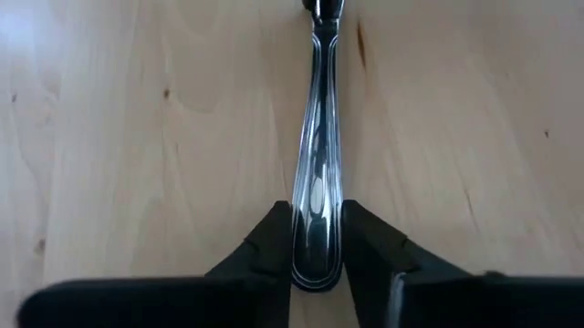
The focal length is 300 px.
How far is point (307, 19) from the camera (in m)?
0.109
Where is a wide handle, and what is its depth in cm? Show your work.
Pixel: (317, 199)
Opposite edges: (317, 24), (317, 291)
Size in the image = 291 - 24 = 267 px
Real size ≈ 8.9 cm
Distance from the camera = focal length · real size / size in the image = 300 · 8.9 / 267 = 10.0 cm
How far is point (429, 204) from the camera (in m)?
0.093
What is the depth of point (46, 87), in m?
0.113
